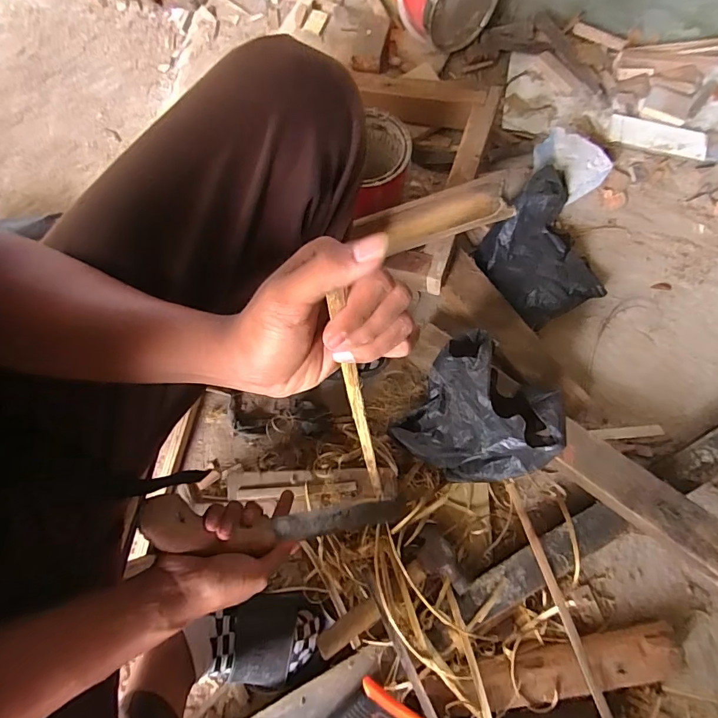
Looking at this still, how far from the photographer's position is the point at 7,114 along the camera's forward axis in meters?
0.936

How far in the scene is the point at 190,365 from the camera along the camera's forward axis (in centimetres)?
28.0

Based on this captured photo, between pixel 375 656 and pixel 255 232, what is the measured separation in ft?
1.858

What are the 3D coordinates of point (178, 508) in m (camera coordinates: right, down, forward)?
(-0.167, 0.138, 0.406)

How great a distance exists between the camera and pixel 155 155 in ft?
1.113

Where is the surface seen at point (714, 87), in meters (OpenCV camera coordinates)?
(0.698, -0.533, 0.866)

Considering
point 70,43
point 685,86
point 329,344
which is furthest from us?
point 70,43

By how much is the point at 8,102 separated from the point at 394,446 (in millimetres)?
1096

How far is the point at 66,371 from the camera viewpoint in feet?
1.036

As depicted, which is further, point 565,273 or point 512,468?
point 565,273

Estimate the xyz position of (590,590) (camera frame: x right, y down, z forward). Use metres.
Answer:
(0.349, 0.349, 0.664)

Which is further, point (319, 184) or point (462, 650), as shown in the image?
point (462, 650)

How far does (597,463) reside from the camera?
625mm

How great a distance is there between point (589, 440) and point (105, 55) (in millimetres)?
1252

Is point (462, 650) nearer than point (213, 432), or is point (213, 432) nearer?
point (462, 650)

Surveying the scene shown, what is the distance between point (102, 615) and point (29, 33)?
4.310 ft

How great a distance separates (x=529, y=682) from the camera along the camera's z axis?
598mm

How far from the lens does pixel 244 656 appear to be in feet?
1.922

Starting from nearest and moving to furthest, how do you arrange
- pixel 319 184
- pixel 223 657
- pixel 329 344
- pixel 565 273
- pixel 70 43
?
pixel 329 344 → pixel 319 184 → pixel 223 657 → pixel 565 273 → pixel 70 43

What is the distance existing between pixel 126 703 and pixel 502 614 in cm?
47.9

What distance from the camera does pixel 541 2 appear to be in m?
0.882

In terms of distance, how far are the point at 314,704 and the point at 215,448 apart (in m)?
0.386

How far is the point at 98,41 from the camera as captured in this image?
1.000m
